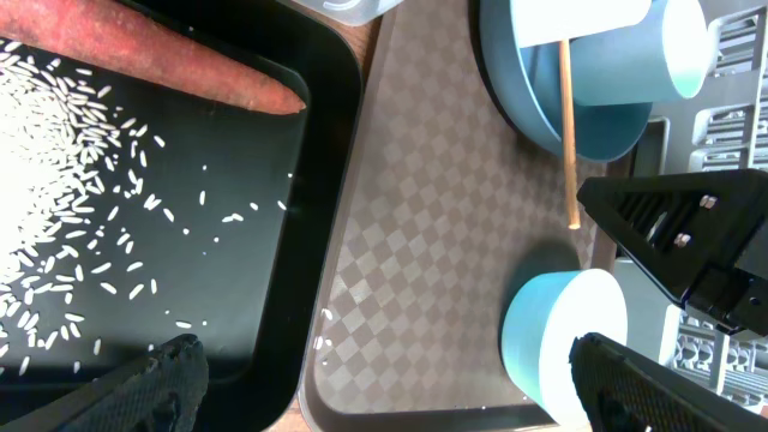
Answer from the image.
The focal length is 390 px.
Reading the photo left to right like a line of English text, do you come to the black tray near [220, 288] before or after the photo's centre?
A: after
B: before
B: before
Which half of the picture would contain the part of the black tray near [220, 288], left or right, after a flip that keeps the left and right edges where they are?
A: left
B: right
A: left
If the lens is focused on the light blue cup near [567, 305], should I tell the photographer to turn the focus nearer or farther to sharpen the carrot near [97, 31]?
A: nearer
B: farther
A: nearer
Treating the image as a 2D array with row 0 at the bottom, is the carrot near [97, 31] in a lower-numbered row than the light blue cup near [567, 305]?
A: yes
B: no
B: no
